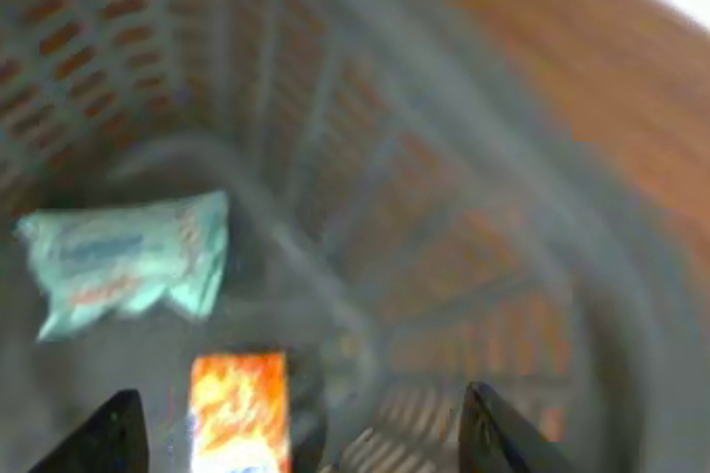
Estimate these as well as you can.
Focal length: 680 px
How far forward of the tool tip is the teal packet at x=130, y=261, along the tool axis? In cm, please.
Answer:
26.4
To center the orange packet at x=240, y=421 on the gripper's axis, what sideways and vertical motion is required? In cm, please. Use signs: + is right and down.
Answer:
(-3.8, 21.3)
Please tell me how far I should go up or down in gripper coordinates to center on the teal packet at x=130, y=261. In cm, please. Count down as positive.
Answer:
14.2
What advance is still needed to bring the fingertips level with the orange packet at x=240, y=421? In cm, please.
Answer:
21.0
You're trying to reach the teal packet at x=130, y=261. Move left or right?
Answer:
left
